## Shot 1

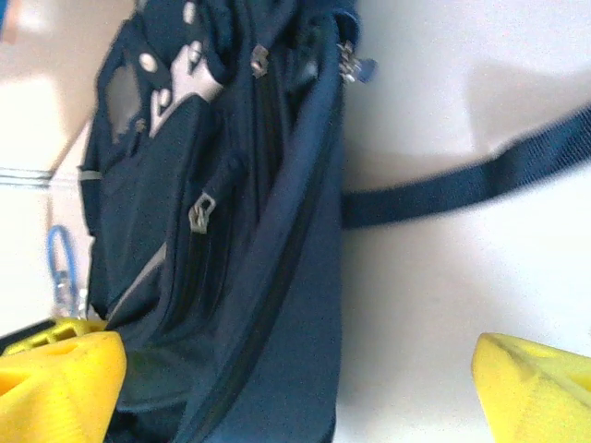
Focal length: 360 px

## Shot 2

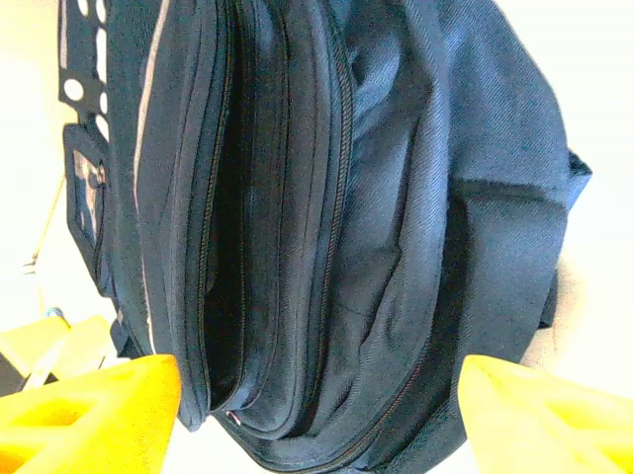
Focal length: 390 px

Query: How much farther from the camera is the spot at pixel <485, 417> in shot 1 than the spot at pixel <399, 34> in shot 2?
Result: 56 mm
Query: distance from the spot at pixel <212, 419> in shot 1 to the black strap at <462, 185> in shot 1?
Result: 174 mm
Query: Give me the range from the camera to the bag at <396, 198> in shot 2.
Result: 141 mm
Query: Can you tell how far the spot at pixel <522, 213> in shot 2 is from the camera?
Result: 157 mm
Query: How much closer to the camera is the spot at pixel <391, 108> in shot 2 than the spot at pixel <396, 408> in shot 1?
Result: 87 mm
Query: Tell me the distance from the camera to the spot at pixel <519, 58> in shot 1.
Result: 180 mm
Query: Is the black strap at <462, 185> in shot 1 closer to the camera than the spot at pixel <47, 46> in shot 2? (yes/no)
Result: yes
